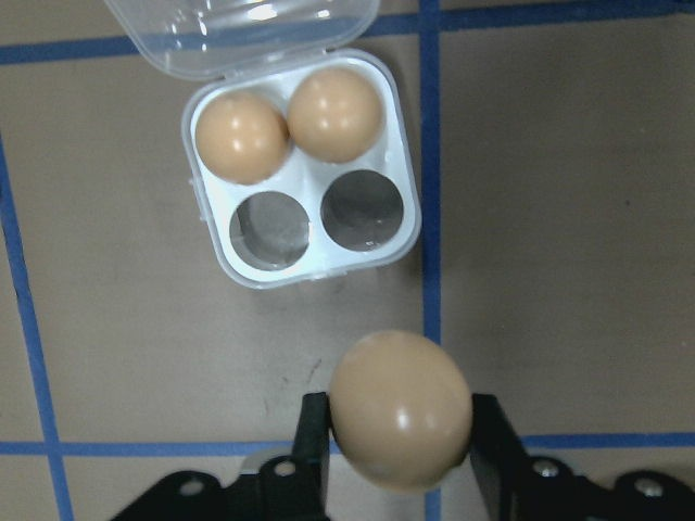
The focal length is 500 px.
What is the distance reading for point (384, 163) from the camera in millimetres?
236

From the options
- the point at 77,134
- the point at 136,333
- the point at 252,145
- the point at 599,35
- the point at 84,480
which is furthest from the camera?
the point at 84,480

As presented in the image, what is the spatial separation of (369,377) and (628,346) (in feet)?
0.674

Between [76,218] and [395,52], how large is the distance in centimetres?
19.7

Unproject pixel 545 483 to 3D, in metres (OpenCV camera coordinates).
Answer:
(0.039, 0.045, 0.102)

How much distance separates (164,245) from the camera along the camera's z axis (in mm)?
283

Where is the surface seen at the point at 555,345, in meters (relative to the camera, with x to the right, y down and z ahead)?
(0.115, 0.048, 0.284)

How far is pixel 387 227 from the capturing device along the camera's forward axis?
26.2 centimetres

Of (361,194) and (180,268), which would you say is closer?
(361,194)

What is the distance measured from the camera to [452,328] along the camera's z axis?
285 millimetres

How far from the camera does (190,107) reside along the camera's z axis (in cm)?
26.3

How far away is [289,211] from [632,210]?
181 mm

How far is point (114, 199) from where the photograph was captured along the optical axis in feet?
0.914

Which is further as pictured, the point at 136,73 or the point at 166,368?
the point at 166,368

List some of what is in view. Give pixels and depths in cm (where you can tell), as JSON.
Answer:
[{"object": "clear egg tray", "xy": [300, 179]}, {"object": "brown egg", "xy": [400, 408], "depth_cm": 13.2}]

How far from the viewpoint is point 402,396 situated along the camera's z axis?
13.4 centimetres

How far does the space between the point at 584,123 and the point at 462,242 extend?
86 mm

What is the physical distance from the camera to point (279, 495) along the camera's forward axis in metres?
0.101
